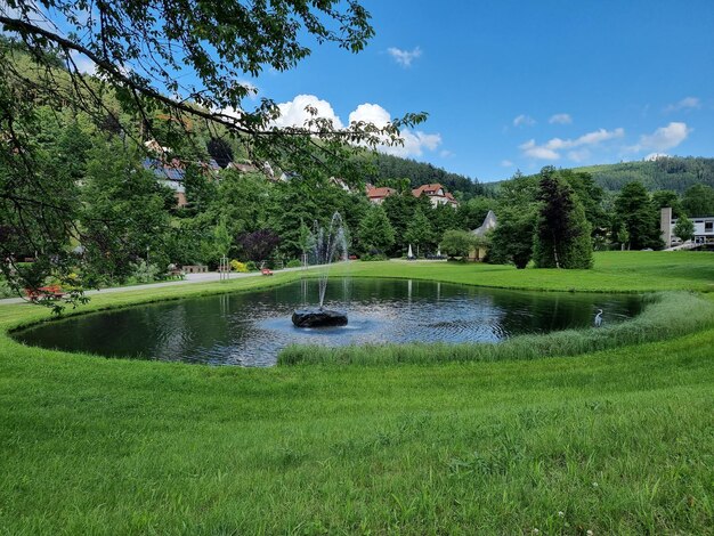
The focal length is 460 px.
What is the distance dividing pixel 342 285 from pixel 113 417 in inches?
1155

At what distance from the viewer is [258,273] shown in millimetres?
48406

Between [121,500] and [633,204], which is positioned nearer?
[121,500]

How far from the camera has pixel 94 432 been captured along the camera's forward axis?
223 inches

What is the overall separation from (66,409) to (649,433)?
7.38 m

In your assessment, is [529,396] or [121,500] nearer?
[121,500]

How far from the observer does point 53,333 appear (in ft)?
55.2

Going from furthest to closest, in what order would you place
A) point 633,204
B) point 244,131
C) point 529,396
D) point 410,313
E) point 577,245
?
point 633,204, point 577,245, point 410,313, point 529,396, point 244,131

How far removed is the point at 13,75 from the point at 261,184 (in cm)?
365

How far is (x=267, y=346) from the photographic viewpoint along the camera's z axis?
1480cm

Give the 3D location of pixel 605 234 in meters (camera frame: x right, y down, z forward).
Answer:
(40.79, -5.53, 75.94)

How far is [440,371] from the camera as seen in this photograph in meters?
10.4

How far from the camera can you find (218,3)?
14.9ft

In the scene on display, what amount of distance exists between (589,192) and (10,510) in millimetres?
84072

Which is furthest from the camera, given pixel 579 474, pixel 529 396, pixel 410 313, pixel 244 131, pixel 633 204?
pixel 633 204

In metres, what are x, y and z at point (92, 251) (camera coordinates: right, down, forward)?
(-3.14, -0.20, 5.49)

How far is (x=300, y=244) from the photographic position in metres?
57.9

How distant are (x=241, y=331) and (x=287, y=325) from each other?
200 centimetres

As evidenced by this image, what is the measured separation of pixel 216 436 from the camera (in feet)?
18.3

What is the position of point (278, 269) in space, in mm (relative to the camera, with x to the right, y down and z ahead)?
(-9304, 204, 55000)

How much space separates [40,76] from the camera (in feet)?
18.7

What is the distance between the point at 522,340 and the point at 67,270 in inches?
431
